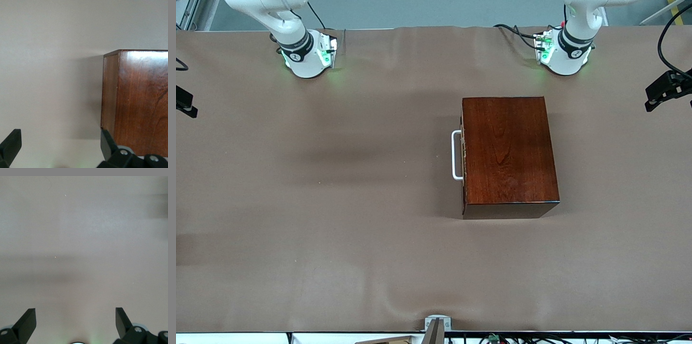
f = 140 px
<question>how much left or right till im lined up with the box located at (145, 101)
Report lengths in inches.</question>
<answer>right 9.6</answer>
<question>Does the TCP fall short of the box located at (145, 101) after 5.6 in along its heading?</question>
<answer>yep</answer>
